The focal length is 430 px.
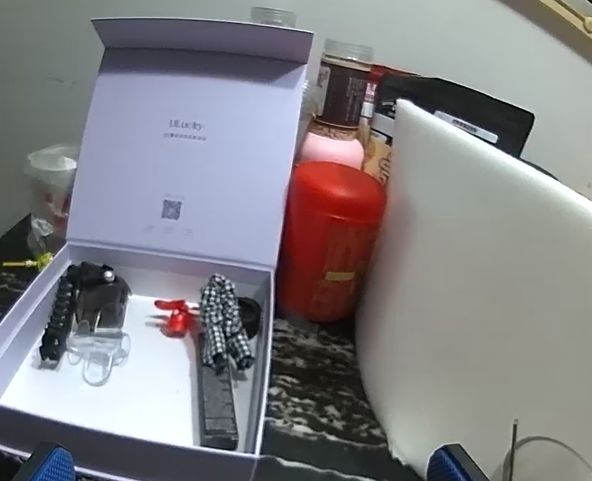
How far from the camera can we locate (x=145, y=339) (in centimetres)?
38.5

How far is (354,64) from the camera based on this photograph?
0.463m

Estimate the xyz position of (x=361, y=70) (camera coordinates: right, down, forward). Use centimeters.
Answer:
(7.6, -19.6, 46.8)

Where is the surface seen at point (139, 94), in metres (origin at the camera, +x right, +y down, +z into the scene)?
(-0.160, -0.161, 0.423)

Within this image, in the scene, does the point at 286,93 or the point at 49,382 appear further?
the point at 286,93

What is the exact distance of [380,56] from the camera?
0.548m

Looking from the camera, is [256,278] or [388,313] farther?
[256,278]

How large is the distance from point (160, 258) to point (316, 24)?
1.215 feet

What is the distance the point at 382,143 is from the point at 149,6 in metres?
0.373

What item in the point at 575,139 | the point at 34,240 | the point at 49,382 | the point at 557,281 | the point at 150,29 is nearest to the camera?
the point at 557,281

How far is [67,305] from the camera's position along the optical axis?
1.209 ft

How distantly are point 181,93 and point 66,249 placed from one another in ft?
0.668

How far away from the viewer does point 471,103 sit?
396mm

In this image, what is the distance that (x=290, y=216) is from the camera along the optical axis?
0.431 m

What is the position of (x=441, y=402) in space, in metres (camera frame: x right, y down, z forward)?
(0.111, 0.116, 0.293)

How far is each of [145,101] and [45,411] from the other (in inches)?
12.55

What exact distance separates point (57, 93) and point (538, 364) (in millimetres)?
700

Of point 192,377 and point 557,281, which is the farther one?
point 192,377

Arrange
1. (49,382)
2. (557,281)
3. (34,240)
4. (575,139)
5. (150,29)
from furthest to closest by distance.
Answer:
1. (575,139)
2. (34,240)
3. (150,29)
4. (49,382)
5. (557,281)

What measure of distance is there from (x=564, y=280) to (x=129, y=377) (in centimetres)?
33.8

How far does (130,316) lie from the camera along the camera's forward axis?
0.409 m

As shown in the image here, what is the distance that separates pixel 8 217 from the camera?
677mm

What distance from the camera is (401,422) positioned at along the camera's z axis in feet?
1.075
